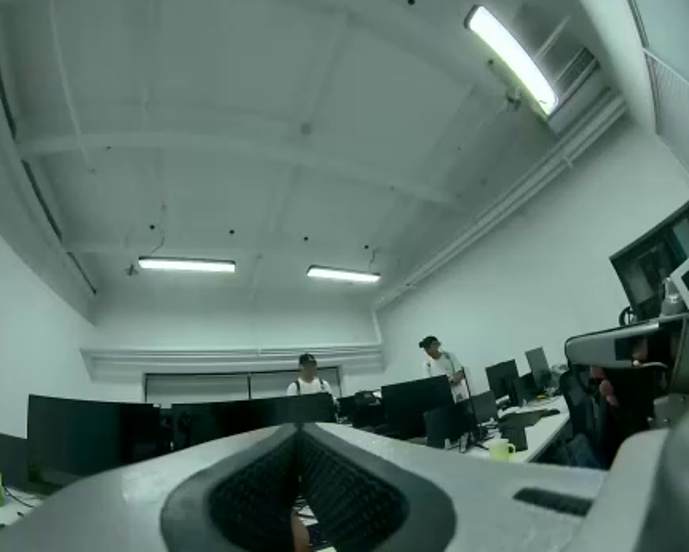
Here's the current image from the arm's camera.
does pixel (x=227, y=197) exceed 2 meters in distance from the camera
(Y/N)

Y

